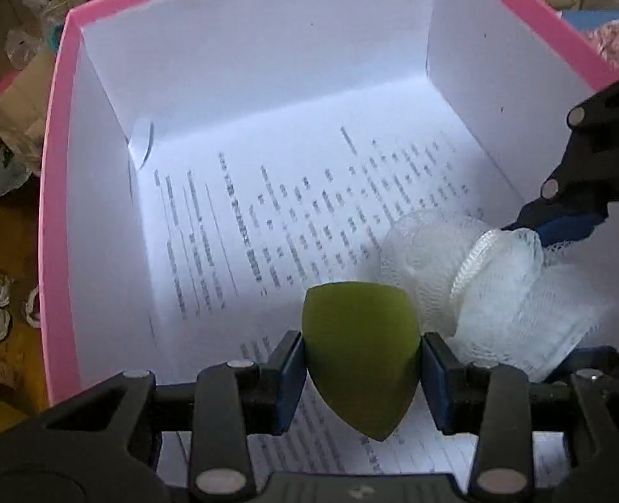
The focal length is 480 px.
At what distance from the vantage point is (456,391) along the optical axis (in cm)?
10.6

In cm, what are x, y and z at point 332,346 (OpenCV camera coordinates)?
(0.7, 2.8, 14.3)

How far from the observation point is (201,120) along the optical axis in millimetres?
273

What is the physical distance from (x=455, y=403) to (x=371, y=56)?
0.226 meters

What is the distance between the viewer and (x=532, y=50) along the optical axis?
17.9 cm

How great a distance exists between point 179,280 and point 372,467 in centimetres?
12.6

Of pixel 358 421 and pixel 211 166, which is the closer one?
pixel 358 421

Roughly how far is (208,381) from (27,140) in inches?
35.12

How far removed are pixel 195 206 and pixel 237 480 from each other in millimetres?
207

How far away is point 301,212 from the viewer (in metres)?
0.246

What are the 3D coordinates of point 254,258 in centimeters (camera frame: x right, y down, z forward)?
(-2.7, 0.3, 23.5)

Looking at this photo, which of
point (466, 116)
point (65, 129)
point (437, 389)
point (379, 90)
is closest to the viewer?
point (437, 389)

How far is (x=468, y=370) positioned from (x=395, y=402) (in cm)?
3.5

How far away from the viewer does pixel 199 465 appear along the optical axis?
6.5 cm

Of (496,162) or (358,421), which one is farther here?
(496,162)

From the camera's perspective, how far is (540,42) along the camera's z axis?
172 mm

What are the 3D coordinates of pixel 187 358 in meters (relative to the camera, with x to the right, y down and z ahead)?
(-0.056, 0.049, 0.210)

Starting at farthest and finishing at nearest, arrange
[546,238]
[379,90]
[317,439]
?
[379,90] → [317,439] → [546,238]

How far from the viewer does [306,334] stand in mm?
150

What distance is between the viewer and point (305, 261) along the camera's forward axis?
232 mm

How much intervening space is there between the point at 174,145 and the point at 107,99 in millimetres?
54

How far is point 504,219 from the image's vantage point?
0.232 metres

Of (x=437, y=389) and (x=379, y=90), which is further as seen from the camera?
(x=379, y=90)
